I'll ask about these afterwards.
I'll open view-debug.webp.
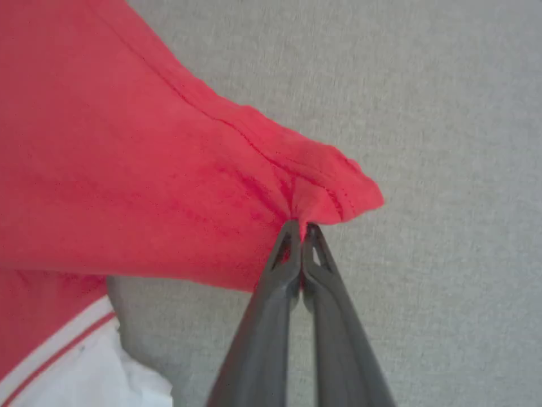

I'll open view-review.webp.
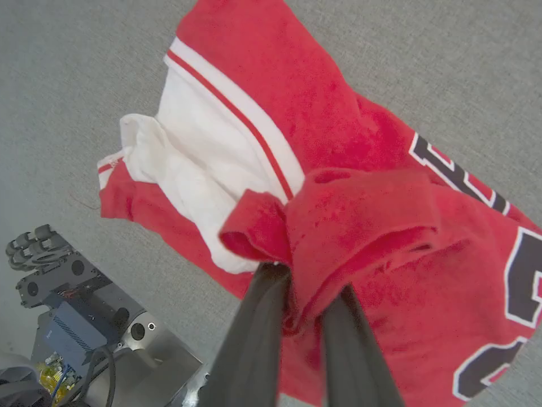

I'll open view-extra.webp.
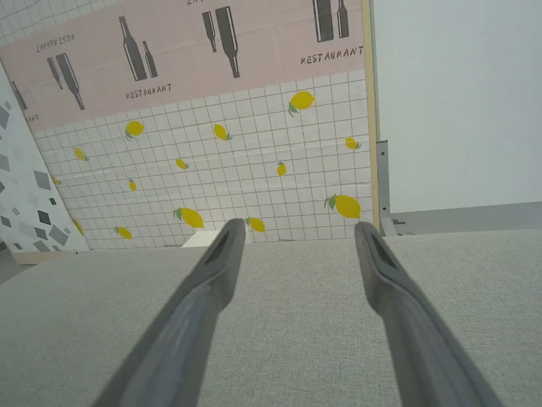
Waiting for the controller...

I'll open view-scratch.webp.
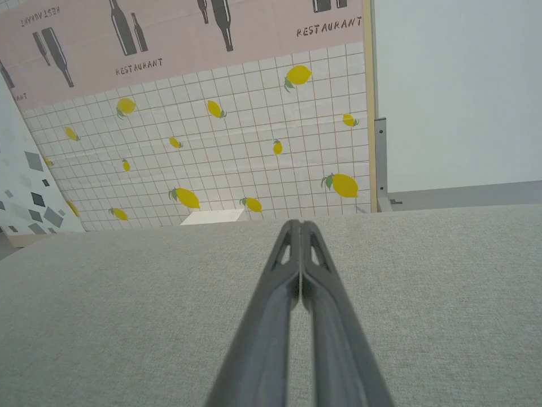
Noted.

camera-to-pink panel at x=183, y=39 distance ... 82.9cm.
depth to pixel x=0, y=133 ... 115.1cm.
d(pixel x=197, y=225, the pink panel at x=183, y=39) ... 63.0cm.
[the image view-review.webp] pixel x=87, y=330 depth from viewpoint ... 48.2cm.
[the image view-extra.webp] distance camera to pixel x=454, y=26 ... 79.9cm.
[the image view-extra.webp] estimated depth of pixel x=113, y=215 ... 120.0cm.
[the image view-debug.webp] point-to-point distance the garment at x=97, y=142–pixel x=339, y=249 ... 15.7cm.
